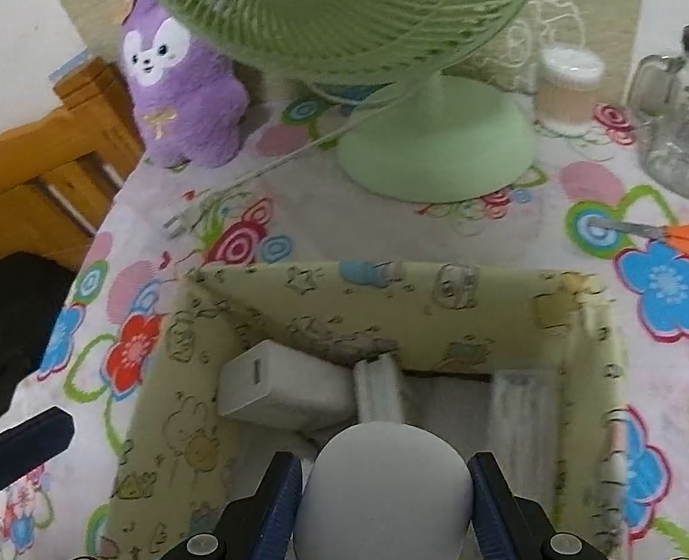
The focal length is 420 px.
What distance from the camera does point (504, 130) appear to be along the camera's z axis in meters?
0.323

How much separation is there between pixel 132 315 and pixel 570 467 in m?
0.337

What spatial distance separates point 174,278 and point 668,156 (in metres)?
0.422

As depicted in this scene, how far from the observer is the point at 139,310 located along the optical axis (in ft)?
1.089

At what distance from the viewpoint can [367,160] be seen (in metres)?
0.344

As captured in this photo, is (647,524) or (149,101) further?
(149,101)

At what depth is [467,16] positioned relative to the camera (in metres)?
0.170

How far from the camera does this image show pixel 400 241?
0.302 m

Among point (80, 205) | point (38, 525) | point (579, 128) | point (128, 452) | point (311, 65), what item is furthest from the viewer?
point (80, 205)

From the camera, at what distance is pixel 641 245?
25.6cm

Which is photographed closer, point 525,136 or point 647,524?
point 647,524

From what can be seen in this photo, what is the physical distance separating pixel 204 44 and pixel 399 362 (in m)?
0.328

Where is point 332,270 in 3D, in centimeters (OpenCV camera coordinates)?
(-0.5, -0.4, 17.8)

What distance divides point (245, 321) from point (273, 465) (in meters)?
0.122

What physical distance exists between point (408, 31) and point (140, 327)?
28.8 centimetres

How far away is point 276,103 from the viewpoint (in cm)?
45.8

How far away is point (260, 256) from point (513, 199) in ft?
0.656

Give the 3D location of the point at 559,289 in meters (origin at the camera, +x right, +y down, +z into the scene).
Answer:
(0.083, 0.001, 0.149)

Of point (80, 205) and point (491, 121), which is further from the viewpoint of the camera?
point (80, 205)

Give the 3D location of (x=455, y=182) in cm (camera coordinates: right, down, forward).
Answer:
(8.3, -7.7, 31.2)

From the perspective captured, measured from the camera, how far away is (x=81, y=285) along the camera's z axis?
0.374 metres

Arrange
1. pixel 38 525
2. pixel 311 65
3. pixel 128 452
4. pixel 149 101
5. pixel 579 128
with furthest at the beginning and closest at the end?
1. pixel 149 101
2. pixel 579 128
3. pixel 38 525
4. pixel 311 65
5. pixel 128 452

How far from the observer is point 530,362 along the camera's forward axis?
0.182 meters
